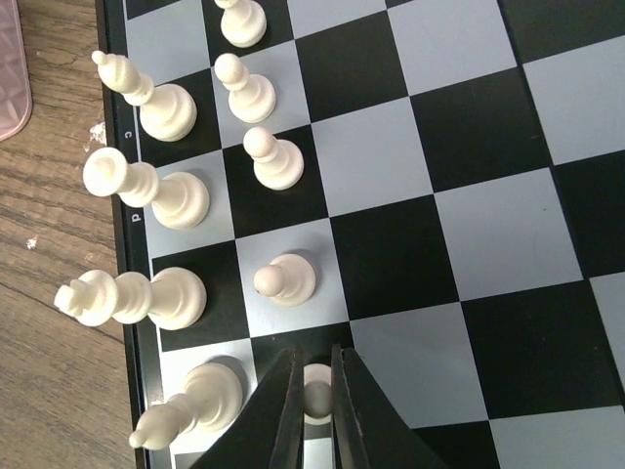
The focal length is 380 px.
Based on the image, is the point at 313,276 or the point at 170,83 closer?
the point at 313,276

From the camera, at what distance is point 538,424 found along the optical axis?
0.320 ft

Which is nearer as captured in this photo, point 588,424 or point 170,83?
point 588,424

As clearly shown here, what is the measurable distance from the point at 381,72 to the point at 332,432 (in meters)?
0.11

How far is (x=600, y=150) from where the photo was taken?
0.336 feet

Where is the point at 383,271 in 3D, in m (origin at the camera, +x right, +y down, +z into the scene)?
(0.021, 0.011, 0.112)

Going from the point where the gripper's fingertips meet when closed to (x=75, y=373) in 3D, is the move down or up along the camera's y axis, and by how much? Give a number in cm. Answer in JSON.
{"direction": "down", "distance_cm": 2.1}

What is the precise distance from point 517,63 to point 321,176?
6.6 centimetres

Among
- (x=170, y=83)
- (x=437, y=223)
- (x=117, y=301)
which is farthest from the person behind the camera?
(x=170, y=83)

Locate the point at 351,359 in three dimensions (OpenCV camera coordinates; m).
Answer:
(0.009, 0.028, 0.085)

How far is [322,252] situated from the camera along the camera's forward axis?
0.382 feet

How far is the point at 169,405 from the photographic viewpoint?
95mm

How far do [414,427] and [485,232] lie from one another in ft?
0.19

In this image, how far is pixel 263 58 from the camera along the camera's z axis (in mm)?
131

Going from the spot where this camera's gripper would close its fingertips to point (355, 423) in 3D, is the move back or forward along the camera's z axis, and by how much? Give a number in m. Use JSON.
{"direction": "back", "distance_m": 0.034}

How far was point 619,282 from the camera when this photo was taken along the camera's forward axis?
3.84 inches

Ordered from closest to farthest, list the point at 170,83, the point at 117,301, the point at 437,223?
the point at 117,301 → the point at 437,223 → the point at 170,83

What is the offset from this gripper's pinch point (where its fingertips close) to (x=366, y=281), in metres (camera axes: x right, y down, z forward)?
(0.015, -0.020, 0.017)

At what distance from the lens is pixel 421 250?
110 mm

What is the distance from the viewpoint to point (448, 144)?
11.2 centimetres

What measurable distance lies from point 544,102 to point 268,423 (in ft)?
0.36

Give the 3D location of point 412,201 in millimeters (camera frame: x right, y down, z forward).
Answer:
(30, -10, 112)

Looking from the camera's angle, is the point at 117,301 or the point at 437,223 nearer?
the point at 117,301

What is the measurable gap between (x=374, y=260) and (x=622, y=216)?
6.6 centimetres

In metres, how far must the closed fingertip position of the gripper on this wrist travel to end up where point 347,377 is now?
0.02

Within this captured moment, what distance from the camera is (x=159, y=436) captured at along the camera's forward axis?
0.285 ft

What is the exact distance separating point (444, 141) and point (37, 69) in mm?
187
